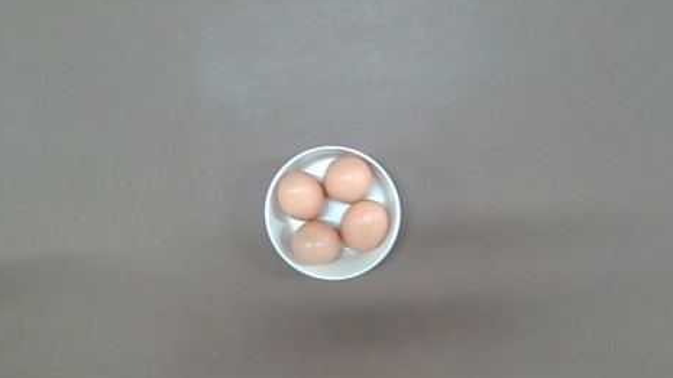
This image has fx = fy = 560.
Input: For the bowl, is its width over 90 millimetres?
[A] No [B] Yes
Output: B
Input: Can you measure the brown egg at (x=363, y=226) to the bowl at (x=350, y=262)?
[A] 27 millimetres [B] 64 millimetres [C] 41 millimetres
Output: C
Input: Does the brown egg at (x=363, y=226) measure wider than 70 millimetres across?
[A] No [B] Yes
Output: A
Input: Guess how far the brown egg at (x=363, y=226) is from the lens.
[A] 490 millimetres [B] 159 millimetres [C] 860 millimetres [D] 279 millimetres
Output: A
